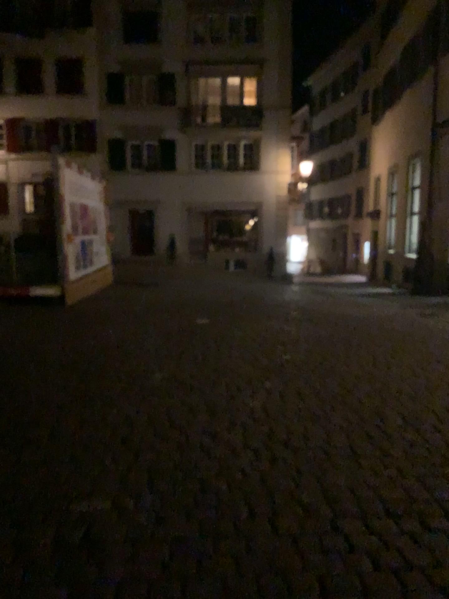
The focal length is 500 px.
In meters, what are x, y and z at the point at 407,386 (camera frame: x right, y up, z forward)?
(1.63, -0.83, 4.48)

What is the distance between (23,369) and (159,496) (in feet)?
8.27

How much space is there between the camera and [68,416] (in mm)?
3611

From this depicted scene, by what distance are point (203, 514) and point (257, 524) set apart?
267 millimetres

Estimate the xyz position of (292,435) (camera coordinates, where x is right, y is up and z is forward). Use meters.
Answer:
(0.46, -0.96, 3.41)

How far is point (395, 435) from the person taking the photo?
3.44 meters

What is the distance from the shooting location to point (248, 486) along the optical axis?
2.72 meters

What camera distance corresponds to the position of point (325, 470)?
293 centimetres

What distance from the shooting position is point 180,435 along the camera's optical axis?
336 centimetres

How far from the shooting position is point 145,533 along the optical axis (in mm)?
2283

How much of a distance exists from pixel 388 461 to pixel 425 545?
81 centimetres

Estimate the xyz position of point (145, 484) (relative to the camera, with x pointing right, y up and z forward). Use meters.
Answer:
(-0.42, -1.03, 2.73)

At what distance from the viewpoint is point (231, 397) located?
4141 mm

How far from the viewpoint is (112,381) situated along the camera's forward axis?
4.43m

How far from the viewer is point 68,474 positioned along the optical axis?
2.79 metres
